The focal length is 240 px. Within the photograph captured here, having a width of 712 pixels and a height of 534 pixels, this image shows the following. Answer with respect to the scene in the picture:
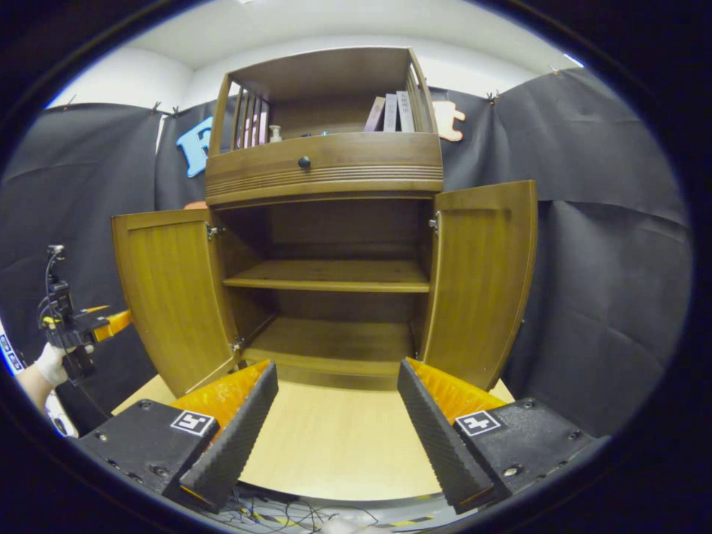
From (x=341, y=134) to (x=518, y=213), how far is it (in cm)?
39.5

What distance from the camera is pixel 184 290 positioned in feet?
1.420

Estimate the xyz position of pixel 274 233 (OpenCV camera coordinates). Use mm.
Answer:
(-303, -144, 834)

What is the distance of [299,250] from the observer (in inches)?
33.57

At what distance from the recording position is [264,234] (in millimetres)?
807

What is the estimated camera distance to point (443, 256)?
1.485 ft

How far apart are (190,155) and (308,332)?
3.554 ft

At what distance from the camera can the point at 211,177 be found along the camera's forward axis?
45.2 cm

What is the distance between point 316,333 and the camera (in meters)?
0.801

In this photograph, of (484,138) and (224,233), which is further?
(484,138)

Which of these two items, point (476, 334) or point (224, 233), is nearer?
point (476, 334)

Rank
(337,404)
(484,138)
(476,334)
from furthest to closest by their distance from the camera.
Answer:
(484,138), (337,404), (476,334)

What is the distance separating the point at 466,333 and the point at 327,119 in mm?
940

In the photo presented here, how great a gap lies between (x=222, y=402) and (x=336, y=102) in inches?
42.08

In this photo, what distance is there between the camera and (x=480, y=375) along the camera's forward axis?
0.269 metres

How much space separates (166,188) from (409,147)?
1.107 metres

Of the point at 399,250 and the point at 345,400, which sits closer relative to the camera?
the point at 345,400

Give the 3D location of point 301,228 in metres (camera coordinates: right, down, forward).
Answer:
(-0.197, -0.162, 0.833)

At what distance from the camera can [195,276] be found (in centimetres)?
47.3

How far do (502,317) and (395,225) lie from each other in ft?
2.081

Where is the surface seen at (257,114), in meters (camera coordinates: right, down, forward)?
(-0.348, -0.650, 0.651)

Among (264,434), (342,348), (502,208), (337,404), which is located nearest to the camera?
(502,208)

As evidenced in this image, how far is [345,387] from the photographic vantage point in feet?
2.035
